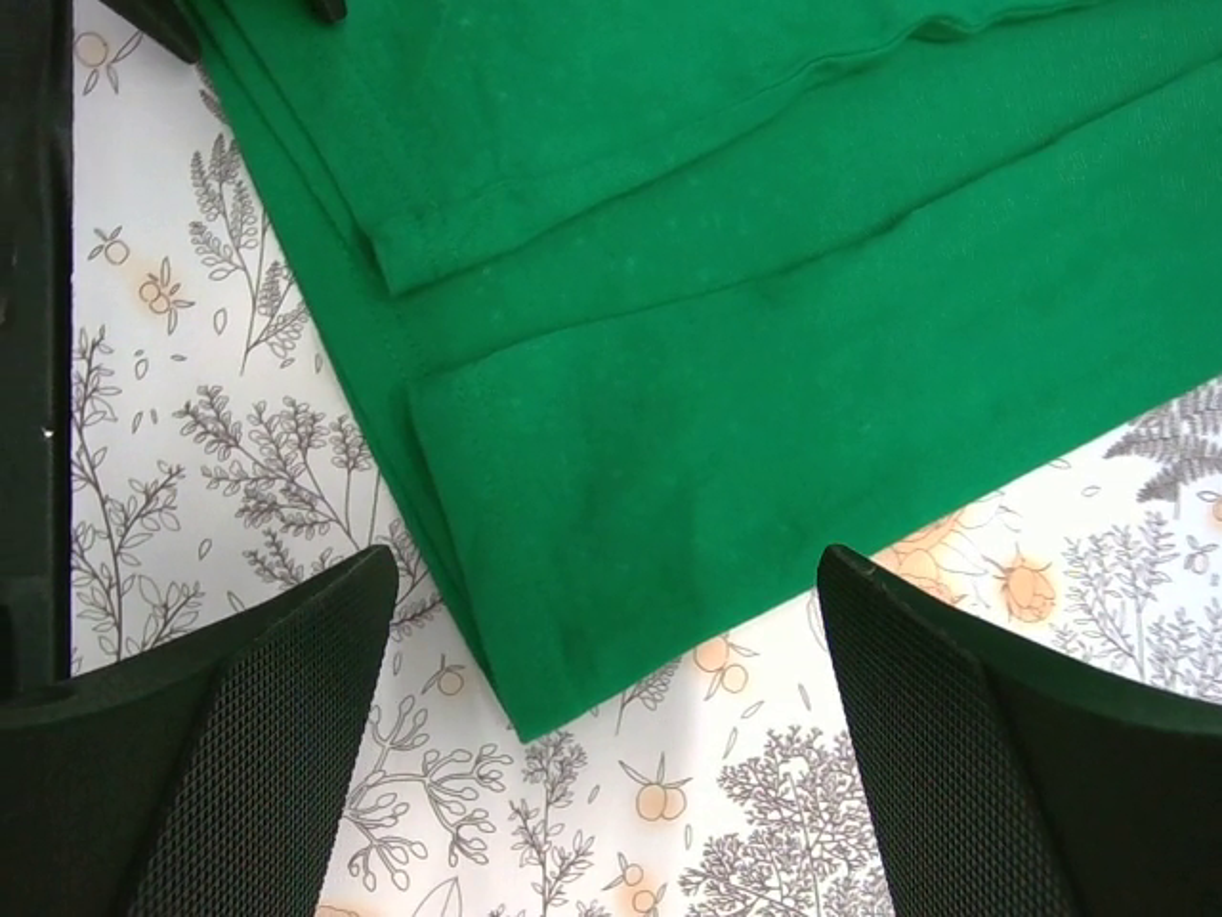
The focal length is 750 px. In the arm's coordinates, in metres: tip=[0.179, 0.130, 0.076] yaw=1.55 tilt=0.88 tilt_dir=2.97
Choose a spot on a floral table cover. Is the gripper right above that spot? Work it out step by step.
Floral table cover: pixel (701, 797)
Going straight down, the gripper lands at: (569, 534)
Offset right in the image ≈ 0.041 m
Offset up in the image ≈ -0.080 m
Image right, in the arm's axes = (cos(yaw), sin(yaw)) = (cos(1.55), sin(1.55)) = (0.021, 1.000)
Image up, in the arm's axes = (-sin(yaw), cos(yaw)) = (-1.000, 0.021)
Move = offset right · image right + offset up · image up = 0.041 · (0.021, 1.000) + (-0.080) · (-1.000, 0.021) = (0.081, 0.039) m
Goal = tip + move = (0.179, 0.130) + (0.081, 0.039) = (0.260, 0.169) m
Length of the move = √(0.081² + 0.039²) = 0.090 m
Lined up (within 0.02 m)? 0.090 ≥ 0.02, so no
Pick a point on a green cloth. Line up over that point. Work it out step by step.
Green cloth: pixel (694, 295)
Going straight down, the gripper lands at: (569, 534)
Offset right in the image ≈ 0.036 m
Offset up in the image ≈ 0.069 m
Image right, in the arm's axes = (cos(yaw), sin(yaw)) = (cos(1.55), sin(1.55)) = (0.021, 1.000)
Image up, in the arm's axes = (-sin(yaw), cos(yaw)) = (-1.000, 0.021)
Move = offset right · image right + offset up · image up = 0.036 · (0.021, 1.000) + 0.069 · (-1.000, 0.021) = (-0.068, 0.037) m
Goal = tip + move = (0.179, 0.130) + (-0.068, 0.037) = (0.111, 0.167) m
Length of the move = √((-0.068)² + 0.037²) = 0.077 m
Lined up before moving (within 0.02 m)? 0.077 ≥ 0.02, so no
